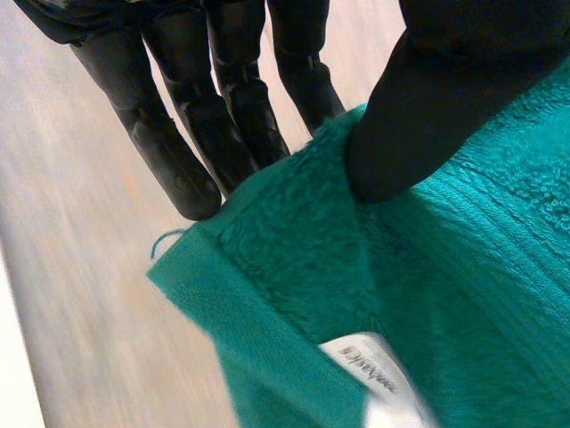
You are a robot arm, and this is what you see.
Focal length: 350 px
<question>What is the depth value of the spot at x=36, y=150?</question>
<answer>about 59.5 cm</answer>
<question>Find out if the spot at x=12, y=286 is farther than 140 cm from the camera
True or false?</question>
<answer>false</answer>
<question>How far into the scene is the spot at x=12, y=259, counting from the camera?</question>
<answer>about 56.4 cm</answer>
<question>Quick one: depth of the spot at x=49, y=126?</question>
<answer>about 60.5 cm</answer>
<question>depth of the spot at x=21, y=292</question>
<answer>about 55.8 cm</answer>
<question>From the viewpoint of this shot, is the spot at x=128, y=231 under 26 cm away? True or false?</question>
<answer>false</answer>
